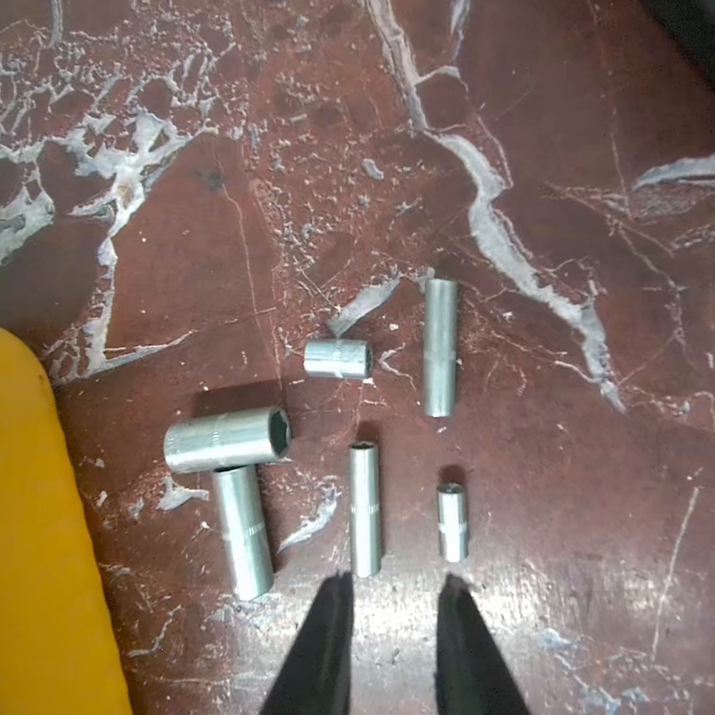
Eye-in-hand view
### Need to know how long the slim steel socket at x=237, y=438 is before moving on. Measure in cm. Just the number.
5.0

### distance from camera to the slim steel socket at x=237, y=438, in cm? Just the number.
18.6

